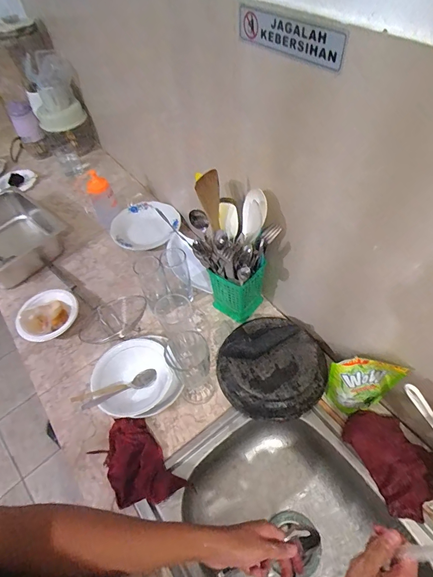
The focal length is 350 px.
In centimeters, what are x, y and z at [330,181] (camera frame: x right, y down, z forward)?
(21.2, -19.8, 64.2)

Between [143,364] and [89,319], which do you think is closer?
[143,364]

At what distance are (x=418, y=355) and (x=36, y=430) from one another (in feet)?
5.280

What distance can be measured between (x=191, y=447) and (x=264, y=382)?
0.637 feet

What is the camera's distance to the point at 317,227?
72.7cm

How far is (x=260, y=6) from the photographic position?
0.467 meters

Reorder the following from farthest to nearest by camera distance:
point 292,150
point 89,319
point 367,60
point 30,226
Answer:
point 30,226 → point 89,319 → point 292,150 → point 367,60

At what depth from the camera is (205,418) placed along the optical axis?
0.721m

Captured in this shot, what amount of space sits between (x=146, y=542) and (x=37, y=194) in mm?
1223

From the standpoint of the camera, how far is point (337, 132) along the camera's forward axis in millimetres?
547

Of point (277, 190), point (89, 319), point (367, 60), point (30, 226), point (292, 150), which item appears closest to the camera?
point (367, 60)

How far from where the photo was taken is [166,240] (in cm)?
100.9

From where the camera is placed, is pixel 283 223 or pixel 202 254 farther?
pixel 202 254

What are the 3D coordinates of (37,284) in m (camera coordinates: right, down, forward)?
(-0.515, -0.012, 0.992)

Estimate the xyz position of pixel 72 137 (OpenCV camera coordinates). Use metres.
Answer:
(-0.570, -0.597, 1.363)

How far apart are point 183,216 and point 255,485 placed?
74.9 centimetres

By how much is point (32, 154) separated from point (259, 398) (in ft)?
4.409

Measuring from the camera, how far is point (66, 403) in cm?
75.7

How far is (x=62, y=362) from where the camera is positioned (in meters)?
0.826

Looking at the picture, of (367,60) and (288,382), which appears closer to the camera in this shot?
(367,60)

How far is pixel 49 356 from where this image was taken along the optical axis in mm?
834

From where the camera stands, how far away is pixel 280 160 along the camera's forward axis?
0.672 meters

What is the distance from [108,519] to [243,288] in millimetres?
471
